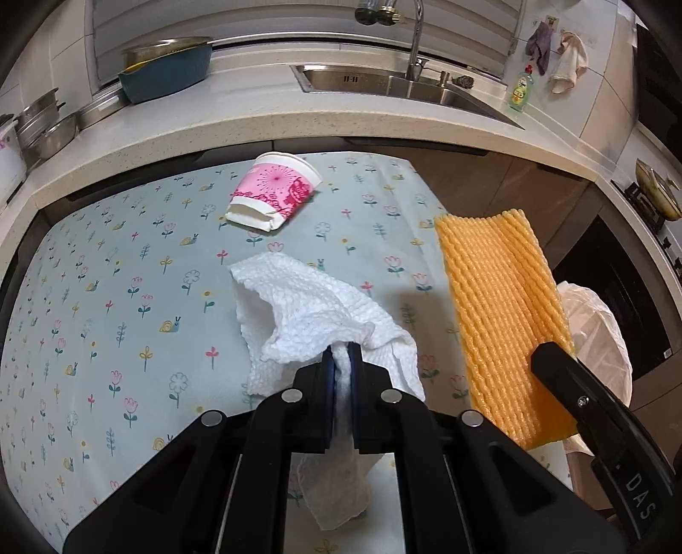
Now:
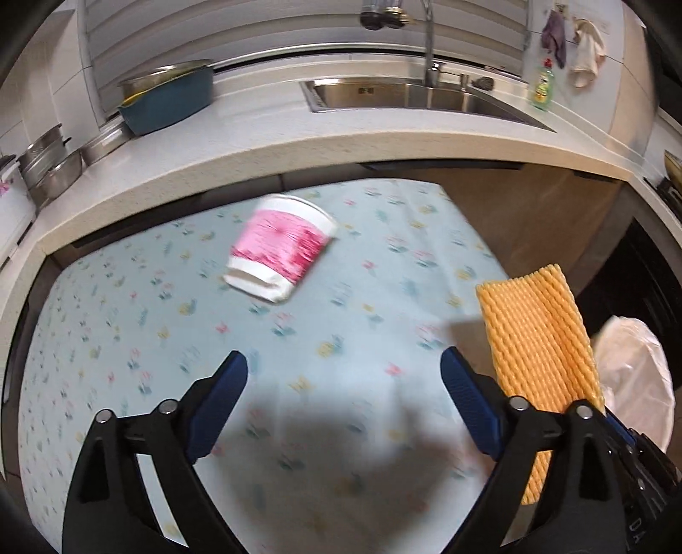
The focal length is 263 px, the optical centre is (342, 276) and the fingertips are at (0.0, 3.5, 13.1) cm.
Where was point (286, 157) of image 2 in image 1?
[280, 126]
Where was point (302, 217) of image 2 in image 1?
[296, 170]
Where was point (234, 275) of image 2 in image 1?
[236, 211]
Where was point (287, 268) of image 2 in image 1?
[282, 206]
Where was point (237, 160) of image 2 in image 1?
[238, 125]
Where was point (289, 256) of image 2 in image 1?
[285, 197]
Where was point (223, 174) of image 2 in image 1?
[224, 135]
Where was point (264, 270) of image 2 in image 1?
[263, 206]
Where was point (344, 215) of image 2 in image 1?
[326, 176]
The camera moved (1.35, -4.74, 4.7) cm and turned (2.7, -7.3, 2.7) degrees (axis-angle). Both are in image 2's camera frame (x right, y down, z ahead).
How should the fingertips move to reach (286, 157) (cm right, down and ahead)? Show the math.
Same point in image 1: (280, 126)
Lens distortion: too large to triangulate
Estimated depth ~ 28.3 cm
Right of the camera ~ -6.6 cm
Down from the camera ~ -14.1 cm
From the fingertips = (right, down, depth) - fingertips = (-6.6, -14.1, 28.3) - (0.0, 3.5, 13.1) = (-6.6, -17.6, 15.2) cm
Is that point where the fingertips would close? no
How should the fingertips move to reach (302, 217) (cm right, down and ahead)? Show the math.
Same point in image 1: (296, 170)
Lens distortion: too large to triangulate
Estimated depth ~ 22.1 cm
Right of the camera = (x - centre x) * depth / focal length = (302 - 342) * 22.1 / 263 = -3.4 cm
Down from the camera = (y - centre y) * depth / focal length = (217 - 276) * 22.1 / 263 = -5.0 cm
From the fingertips = (right, down, depth) - fingertips = (-3.4, -5.0, 22.1) - (0.0, 3.5, 13.1) = (-3.4, -8.5, 9.0) cm
Is that point where the fingertips would close? no
